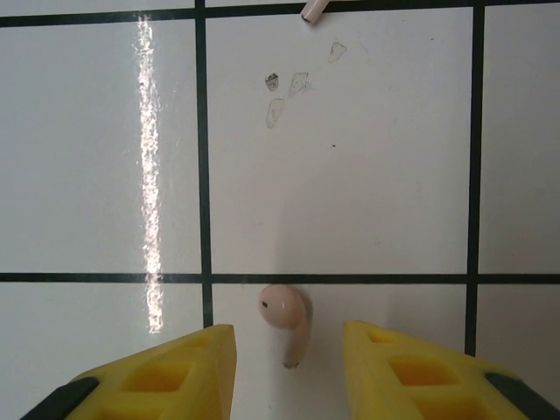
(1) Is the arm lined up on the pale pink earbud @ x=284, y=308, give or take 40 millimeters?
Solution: Yes.
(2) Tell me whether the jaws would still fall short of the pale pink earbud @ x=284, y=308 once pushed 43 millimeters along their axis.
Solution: No.
